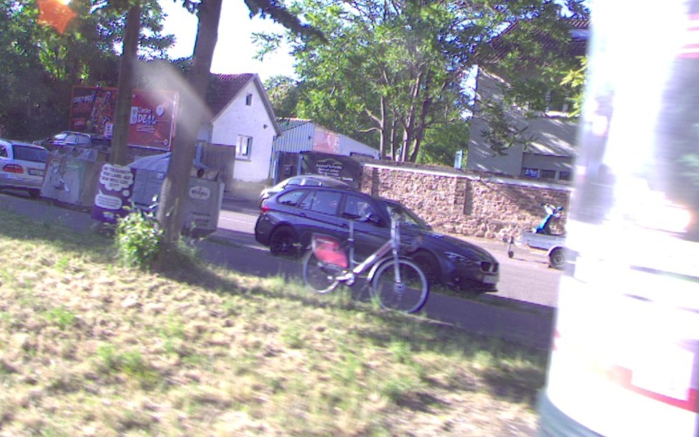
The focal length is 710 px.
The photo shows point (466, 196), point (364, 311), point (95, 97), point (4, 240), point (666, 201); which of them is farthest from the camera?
point (95, 97)

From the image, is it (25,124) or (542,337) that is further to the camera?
(25,124)

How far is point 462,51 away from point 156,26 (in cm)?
1917

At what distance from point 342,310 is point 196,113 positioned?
2.68m

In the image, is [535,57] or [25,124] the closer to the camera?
[535,57]

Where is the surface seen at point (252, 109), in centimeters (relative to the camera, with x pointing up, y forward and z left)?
(541, 3617, 506)

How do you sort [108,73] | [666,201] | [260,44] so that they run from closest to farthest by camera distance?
1. [666,201]
2. [260,44]
3. [108,73]

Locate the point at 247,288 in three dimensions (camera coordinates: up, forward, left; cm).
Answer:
(-76, 800, 116)

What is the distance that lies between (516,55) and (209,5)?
1920 cm

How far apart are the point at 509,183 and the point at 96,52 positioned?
955 inches

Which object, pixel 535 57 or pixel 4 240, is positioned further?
pixel 535 57

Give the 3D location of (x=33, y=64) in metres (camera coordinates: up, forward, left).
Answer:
(6.94, 32.52, 14.84)

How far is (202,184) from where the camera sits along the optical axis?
14217mm

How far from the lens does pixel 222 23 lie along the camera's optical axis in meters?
7.99

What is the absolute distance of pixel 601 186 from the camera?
10.2ft

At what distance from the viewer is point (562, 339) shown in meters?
7.99

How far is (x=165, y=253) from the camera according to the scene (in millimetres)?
7814

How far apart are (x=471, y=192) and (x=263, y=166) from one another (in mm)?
15555

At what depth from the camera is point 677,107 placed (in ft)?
8.97

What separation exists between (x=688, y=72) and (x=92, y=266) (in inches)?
266

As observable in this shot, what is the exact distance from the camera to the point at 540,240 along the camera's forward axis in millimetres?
19772

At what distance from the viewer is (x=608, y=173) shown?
9.95 ft

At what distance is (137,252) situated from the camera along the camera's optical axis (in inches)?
302
